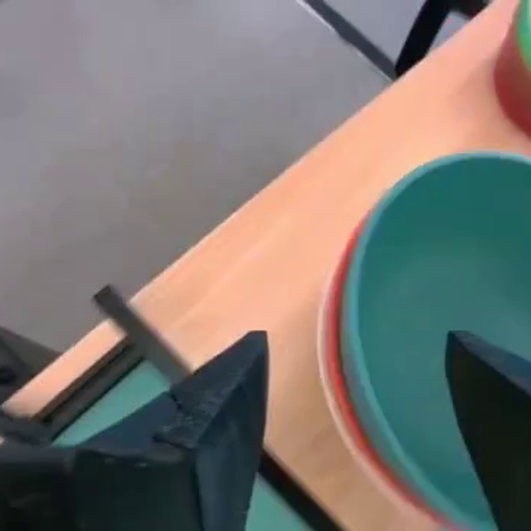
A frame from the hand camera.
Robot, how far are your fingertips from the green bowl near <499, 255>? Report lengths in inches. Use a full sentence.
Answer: The straight-line distance between the gripper tips and the green bowl near <499, 255> is 5.9 in.
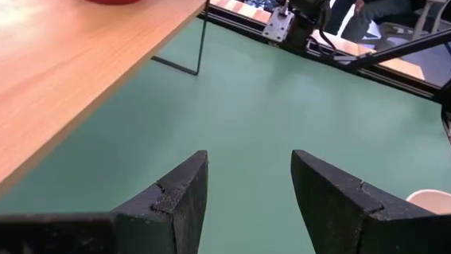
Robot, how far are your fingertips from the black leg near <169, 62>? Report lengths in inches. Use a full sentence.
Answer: The straight-line distance between the gripper tips and the black leg near <169, 62> is 17.7 in.
